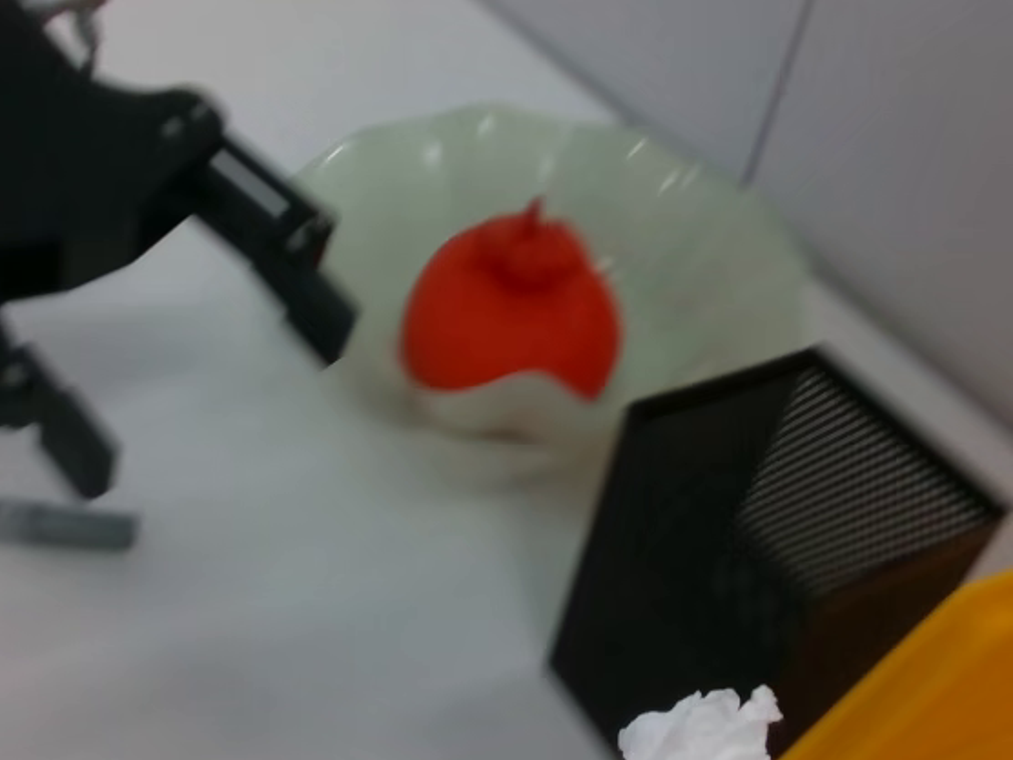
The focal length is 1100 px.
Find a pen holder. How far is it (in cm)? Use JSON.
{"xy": [758, 544], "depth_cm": 26.0}
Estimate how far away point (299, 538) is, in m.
0.389
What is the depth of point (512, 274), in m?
0.424
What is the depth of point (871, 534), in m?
0.315
